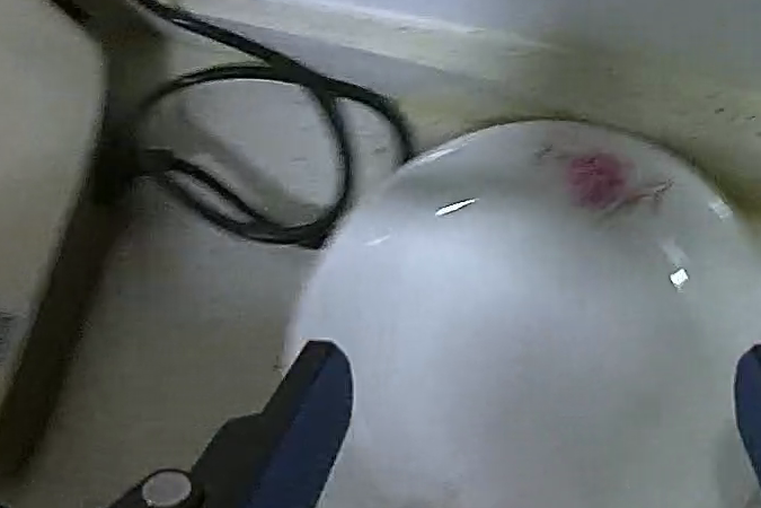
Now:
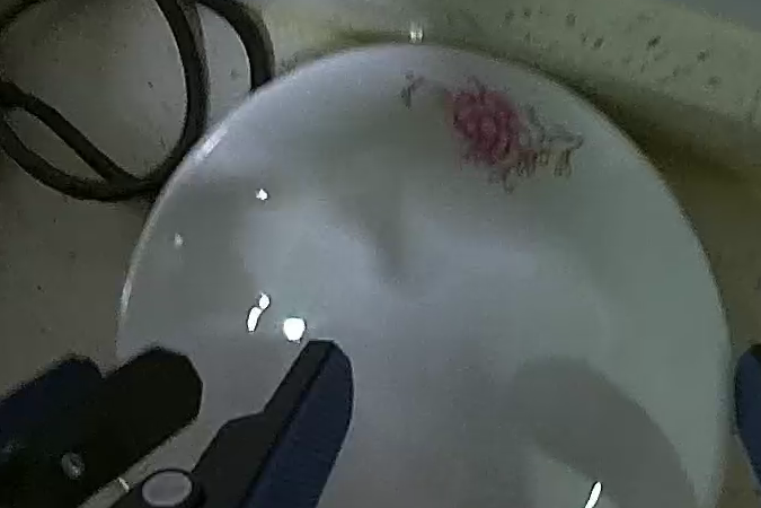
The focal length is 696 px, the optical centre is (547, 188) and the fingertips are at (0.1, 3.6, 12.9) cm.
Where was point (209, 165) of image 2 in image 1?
[365, 216]
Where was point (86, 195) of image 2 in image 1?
[255, 238]
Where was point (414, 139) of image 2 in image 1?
[536, 192]
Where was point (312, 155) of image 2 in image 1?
[454, 206]
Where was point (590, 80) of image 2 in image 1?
[678, 141]
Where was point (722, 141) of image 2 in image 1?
out of view
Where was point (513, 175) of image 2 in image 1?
[615, 216]
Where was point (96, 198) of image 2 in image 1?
[265, 241]
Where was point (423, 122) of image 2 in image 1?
[546, 179]
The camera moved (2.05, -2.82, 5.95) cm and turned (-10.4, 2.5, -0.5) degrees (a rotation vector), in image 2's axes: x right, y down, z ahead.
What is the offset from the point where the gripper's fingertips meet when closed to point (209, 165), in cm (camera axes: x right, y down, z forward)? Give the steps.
Match in image 1: (365, 216)
Lens distortion: too large to triangulate
Depth ≈ 14.6 cm
Right of the camera ≈ -7.7 cm
Down from the camera ≈ -0.5 cm
Offset = (right, down, depth) - fingertips = (-7.7, -0.5, 14.6) - (0.1, 3.6, 12.9) = (-7.8, -4.1, 1.7) cm
Between the fingers? no
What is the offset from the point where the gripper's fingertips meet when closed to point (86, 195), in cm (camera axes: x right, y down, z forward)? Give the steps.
Match in image 1: (255, 238)
Lens distortion: too large to triangulate
Depth ≈ 18.8 cm
Right of the camera ≈ -14.8 cm
Down from the camera ≈ 0.2 cm
Offset = (right, down, depth) - fingertips = (-14.8, 0.2, 18.8) - (0.1, 3.6, 12.9) = (-14.9, -3.4, 5.9) cm
Between the fingers? no
